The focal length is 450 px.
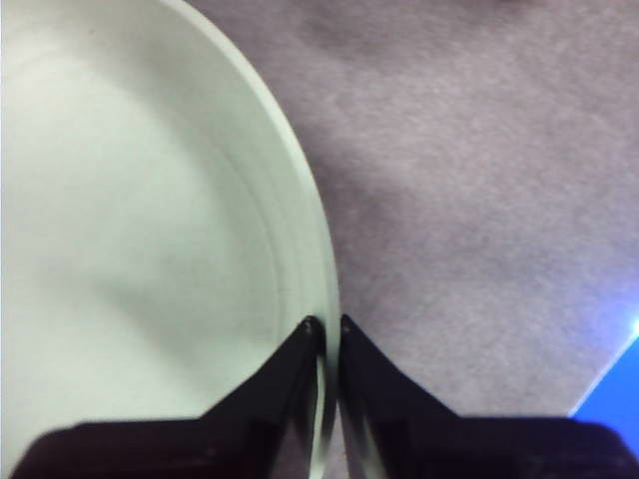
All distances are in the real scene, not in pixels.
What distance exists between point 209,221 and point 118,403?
0.242 feet

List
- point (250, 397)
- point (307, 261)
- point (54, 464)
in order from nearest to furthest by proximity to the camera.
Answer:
point (54, 464)
point (250, 397)
point (307, 261)

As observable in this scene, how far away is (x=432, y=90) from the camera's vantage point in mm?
175

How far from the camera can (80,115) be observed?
0.515 feet

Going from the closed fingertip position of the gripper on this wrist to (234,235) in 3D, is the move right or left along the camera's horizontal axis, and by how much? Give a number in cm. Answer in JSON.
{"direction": "left", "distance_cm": 3.2}

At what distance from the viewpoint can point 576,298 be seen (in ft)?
0.569

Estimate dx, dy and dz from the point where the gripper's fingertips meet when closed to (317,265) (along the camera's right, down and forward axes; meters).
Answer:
(-0.003, -0.019, -0.003)

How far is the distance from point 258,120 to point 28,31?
0.083 meters

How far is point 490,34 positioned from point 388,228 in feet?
0.273

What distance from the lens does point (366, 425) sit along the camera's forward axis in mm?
79

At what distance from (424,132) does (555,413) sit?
0.392 ft

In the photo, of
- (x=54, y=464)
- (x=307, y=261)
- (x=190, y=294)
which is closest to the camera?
(x=54, y=464)

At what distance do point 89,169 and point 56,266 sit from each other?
0.125 ft

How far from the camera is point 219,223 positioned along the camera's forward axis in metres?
0.157

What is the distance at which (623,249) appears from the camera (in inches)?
6.77

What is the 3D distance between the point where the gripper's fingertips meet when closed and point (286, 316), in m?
0.021

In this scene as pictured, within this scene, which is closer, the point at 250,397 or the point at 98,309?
the point at 250,397

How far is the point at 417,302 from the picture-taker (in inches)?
6.93

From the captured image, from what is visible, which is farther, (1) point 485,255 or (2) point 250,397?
(1) point 485,255

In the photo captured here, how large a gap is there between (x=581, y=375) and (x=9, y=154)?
0.736 ft

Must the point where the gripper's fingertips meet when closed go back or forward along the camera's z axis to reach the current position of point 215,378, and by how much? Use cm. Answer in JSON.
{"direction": "forward", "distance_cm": 2.6}

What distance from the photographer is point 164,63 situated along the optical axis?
13.9 cm

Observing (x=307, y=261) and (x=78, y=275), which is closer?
(x=307, y=261)

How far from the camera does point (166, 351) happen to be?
163 mm

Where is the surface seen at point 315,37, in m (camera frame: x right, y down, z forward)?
(-0.005, -0.079, 0.177)

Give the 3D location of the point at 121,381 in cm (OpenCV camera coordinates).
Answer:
(-7.4, 5.1, 16.4)

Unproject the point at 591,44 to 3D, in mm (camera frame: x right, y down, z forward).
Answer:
(99, -74, 171)
